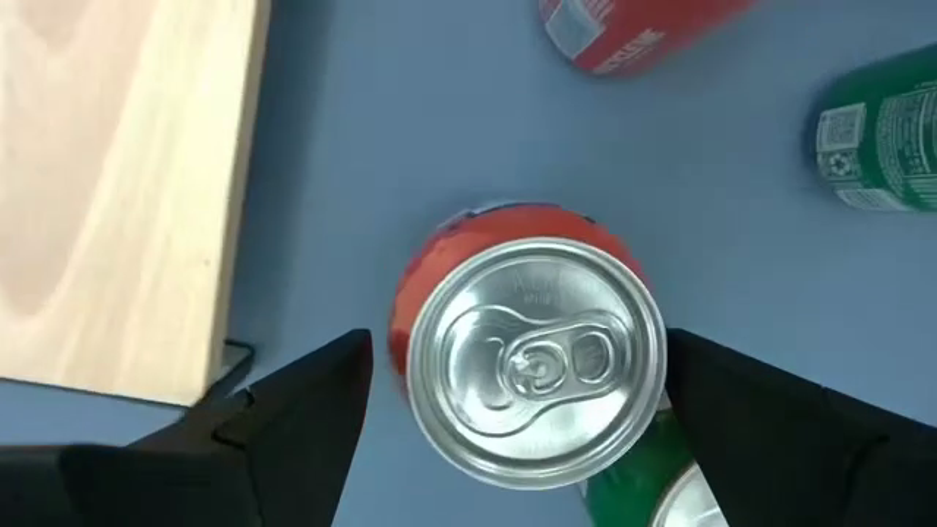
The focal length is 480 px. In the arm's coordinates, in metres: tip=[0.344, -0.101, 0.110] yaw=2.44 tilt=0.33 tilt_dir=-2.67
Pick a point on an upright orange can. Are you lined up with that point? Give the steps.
Upright orange can: at (530, 359)
Spot straight below the gripper: (516, 350)
Gap right in the image: about 0.001 m
Gap up in the image: about 0.001 m
Image right, in the arm's axes = (cos(yaw), sin(yaw)) = (cos(2.44), sin(2.44)) = (-0.764, 0.645)
Image up, in the arm's axes = (-sin(yaw), cos(yaw)) = (-0.645, -0.764)
Move = gap right * image right + gap up * image up = 0.001 * (-0.764, 0.645) + 0.001 * (-0.645, -0.764) = (-0.001, 0.000) m
New position = tip + move = (0.344, -0.101) + (-0.001, 0.000) = (0.343, -0.101) m
Length of the move = sqrt((-0.001)^2 + 0.000^2) = 0.001 m
Lined up (within 0.02 m)? 0.001 < 0.02, so yes
